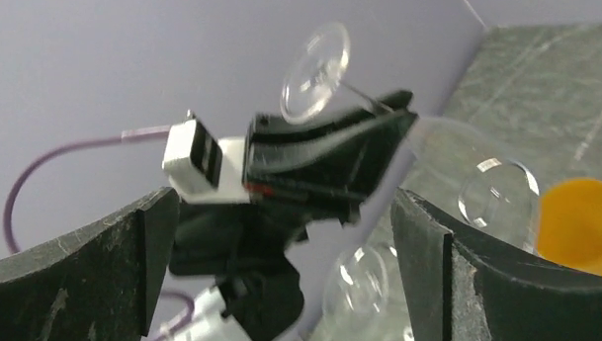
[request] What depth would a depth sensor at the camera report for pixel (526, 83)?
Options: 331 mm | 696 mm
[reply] 696 mm
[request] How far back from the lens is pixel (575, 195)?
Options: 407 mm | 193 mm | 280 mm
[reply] 407 mm
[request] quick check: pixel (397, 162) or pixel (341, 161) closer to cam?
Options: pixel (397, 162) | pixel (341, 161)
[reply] pixel (341, 161)
